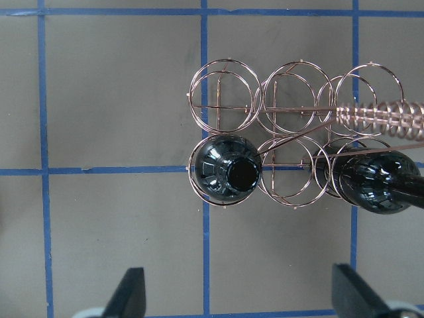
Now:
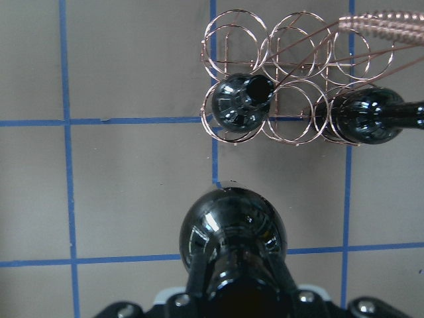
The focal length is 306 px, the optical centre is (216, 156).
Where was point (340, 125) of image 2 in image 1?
[343, 186]
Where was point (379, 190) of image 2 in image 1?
[389, 246]
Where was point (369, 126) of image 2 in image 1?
[376, 195]
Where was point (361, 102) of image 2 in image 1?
[367, 167]
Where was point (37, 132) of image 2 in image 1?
[13, 182]
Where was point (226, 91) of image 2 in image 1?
[211, 155]
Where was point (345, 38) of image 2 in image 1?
[349, 82]
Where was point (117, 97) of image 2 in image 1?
[100, 145]
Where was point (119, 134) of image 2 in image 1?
[101, 185]
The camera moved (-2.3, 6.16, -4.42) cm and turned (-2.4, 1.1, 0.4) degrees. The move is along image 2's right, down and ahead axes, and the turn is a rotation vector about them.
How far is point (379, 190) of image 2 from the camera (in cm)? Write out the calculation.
Match in image 1: (389, 246)
Lens distortion: small
Corrected for the turn = (389, 246) rotated by (2.4, -1.1, -0.4) degrees = (380, 230)
Parallax in y = 230 - 190 = 40 px
Pixels from centre = 230 - 156 = 74 px
Depth = (focal length × move down - pixels from centre × move ahead) / parallax = (306 × 6.16 - 74 × (-4.42)) / 40 = (1884.96 - (-327.08)) / 40 = 2212.04 / 40 = 55.3 cm
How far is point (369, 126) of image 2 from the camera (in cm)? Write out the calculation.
Match in image 1: (376, 195)
Lens distortion: small
Corrected for the turn = (376, 195) rotated by (2.4, -1.1, -0.4) degrees = (368, 181)
Parallax in y = 181 - 126 = 55 px
Pixels from centre = 181 - 156 = 25 px
Depth = (focal length × move down - pixels from centre × move ahead) / parallax = (306 × 6.16 - 25 × (-4.42)) / 55 = (1884.96 - (-110.5)) / 55 = 1995.46 / 55 = 36.3 cm
